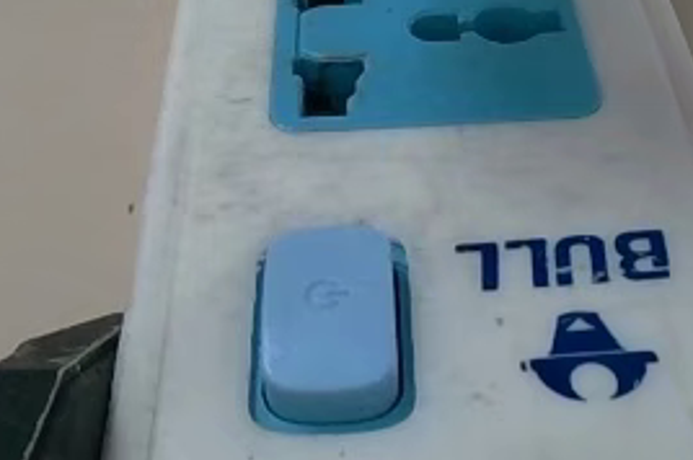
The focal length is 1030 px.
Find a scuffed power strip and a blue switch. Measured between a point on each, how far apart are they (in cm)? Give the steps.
Scuffed power strip: pixel (469, 417), depth ~ 7.5 cm
Blue switch: pixel (324, 339), depth ~ 7.7 cm
Offset in the image plane ~ 1.2 cm
Depth offset = 7.7 - 7.5 = 0.2 cm
Distance = sqrt(offset in the image plane**2 + depth offset**2) = sqrt(1.2**2 + 0.2**2) = 1.2 cm
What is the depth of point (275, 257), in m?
0.08
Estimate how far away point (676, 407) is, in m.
0.07
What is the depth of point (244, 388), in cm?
7.7
